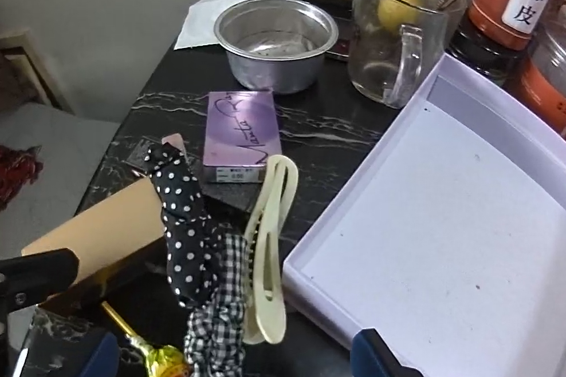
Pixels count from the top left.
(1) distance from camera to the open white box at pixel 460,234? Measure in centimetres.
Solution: around 21.4cm
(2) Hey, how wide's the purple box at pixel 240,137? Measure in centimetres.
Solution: around 4.9cm
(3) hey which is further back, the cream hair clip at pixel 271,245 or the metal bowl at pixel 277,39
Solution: the metal bowl
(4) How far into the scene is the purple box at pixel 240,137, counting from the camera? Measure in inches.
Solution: around 8.9in
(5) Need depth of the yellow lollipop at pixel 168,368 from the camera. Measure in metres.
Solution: around 0.177m
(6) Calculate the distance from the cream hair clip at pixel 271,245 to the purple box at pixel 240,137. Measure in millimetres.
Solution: around 76mm
